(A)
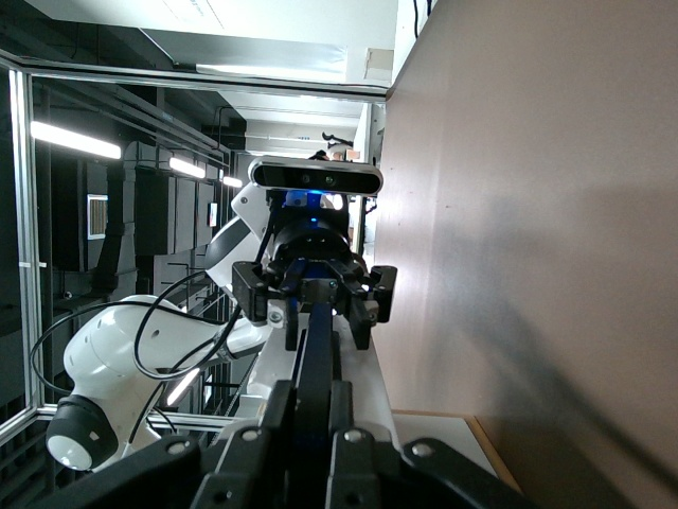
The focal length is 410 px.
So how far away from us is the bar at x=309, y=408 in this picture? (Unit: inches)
~5.4in
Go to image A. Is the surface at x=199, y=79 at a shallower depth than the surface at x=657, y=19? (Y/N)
N
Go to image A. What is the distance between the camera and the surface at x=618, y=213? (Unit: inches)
~8.6in
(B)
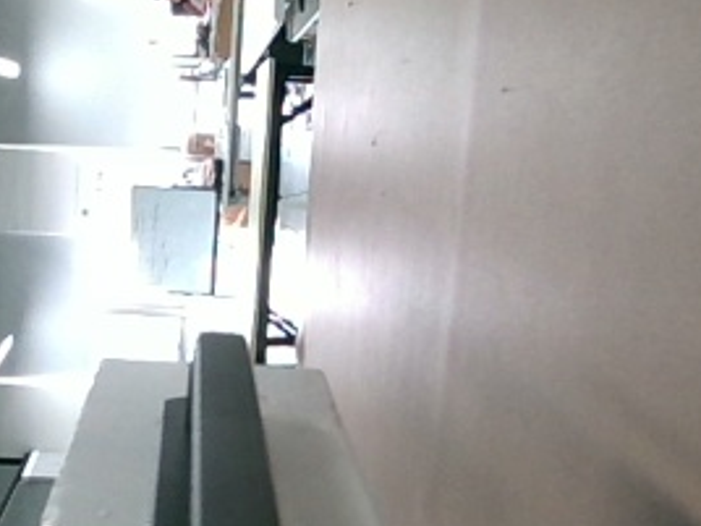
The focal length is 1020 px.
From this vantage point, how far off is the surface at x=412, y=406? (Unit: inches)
~28.5in
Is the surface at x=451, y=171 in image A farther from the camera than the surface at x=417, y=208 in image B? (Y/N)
N
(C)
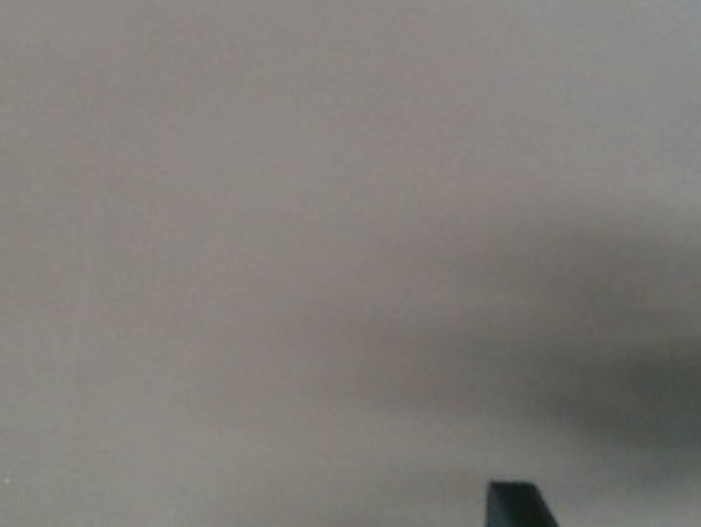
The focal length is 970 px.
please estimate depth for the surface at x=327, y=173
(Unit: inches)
~23.3in
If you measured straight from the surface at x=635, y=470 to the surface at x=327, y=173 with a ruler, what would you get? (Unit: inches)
~11.6in
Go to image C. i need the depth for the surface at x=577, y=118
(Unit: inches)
~23.3in
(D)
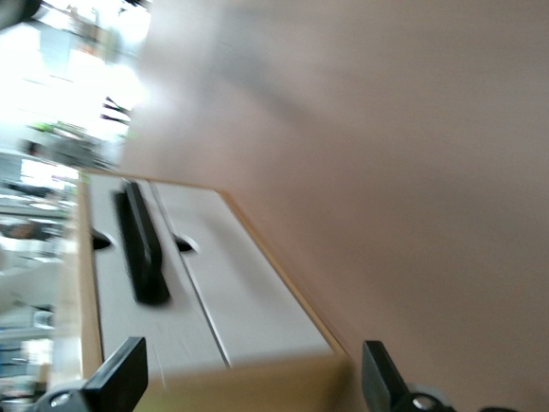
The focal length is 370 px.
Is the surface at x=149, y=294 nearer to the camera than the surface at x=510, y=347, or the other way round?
the surface at x=510, y=347
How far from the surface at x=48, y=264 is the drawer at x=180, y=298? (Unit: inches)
~27.5in
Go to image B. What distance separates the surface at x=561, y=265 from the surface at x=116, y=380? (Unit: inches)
~8.7in
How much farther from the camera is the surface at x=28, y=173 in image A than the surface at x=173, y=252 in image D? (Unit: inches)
40.2in
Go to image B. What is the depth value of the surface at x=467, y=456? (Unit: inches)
~23.0in
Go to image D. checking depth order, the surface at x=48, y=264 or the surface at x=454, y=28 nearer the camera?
the surface at x=454, y=28
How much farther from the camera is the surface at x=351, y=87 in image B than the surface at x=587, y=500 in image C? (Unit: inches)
16.1in
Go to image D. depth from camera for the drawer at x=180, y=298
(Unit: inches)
~12.1in
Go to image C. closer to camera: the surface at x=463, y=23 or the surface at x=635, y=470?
the surface at x=463, y=23
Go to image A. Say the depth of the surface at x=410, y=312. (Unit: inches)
~29.2in
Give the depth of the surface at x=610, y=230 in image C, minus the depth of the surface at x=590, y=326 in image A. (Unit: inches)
15.2in
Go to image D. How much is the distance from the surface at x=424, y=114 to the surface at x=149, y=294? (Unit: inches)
~10.3in
